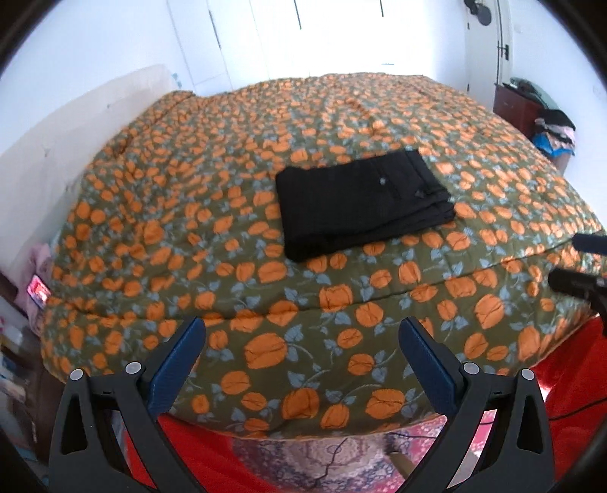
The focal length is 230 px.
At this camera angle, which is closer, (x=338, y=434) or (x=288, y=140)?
(x=338, y=434)

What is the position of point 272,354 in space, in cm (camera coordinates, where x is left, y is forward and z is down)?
(3.5, 27.0, 12.8)

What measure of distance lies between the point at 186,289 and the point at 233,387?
189 mm

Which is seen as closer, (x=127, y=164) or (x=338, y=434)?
(x=338, y=434)

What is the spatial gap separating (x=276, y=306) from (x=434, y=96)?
1179mm

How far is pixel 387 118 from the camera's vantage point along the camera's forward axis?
0.650m

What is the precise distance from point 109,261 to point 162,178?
0.353 m

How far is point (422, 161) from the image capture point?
0.397 meters

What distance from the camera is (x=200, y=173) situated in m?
0.618

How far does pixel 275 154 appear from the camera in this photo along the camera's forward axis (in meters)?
0.601

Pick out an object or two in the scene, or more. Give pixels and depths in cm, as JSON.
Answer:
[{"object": "flowered bedspread", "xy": [266, 288], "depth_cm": 33.6}]

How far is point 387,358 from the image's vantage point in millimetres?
239

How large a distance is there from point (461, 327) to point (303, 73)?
2352 mm

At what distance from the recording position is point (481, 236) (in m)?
0.312

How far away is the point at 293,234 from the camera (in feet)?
1.183

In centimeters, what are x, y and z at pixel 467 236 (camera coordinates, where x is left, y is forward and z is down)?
(-27.9, 31.9, -2.4)

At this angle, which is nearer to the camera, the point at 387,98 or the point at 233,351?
the point at 233,351

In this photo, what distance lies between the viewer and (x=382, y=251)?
0.338 metres
